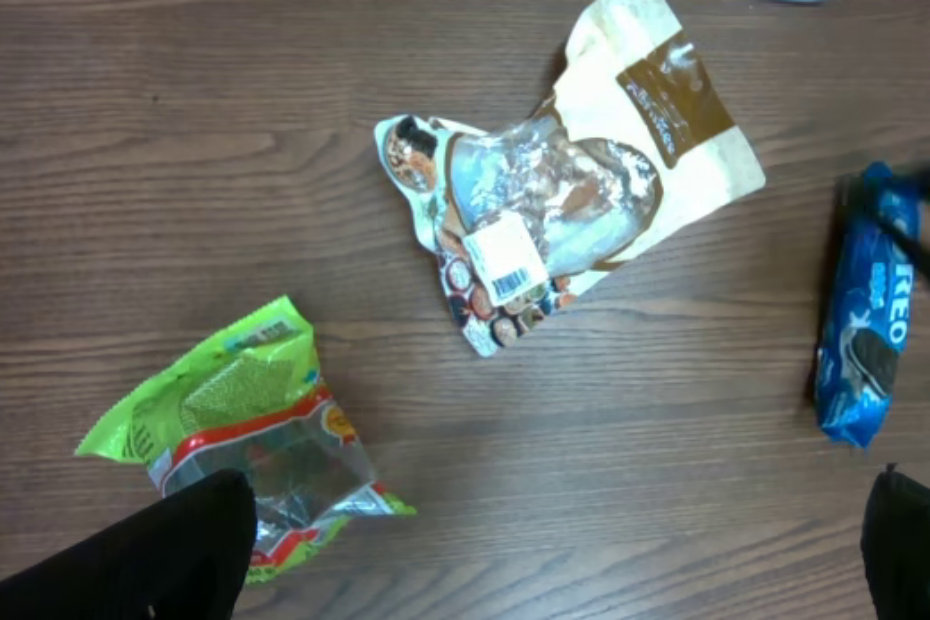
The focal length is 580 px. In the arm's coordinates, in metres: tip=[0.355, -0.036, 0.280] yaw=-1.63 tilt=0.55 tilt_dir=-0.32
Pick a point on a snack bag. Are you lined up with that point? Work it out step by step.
Snack bag: at (549, 181)
Spot straight below the gripper: (480, 382)
Error right in the picture: about 0.036 m
Error up in the picture: about 0.121 m
Picture right, in the arm's axes = (cos(yaw), sin(yaw)) = (cos(-1.63), sin(-1.63)) = (-0.059, -0.998)
Picture up, in the arm's axes = (-sin(yaw), cos(yaw)) = (0.998, -0.059)
Move = error right * picture right + error up * picture up = 0.036 * (-0.059, -0.998) + 0.121 * (0.998, -0.059) = (0.119, -0.043) m
Target = tip + move = (0.355, -0.036) + (0.119, -0.043) = (0.474, -0.079) m
Length of the move = sqrt(0.119^2 + (-0.043)^2) = 0.127 m
Lined up (within 0.02 m)? 0.127 >= 0.02, so no
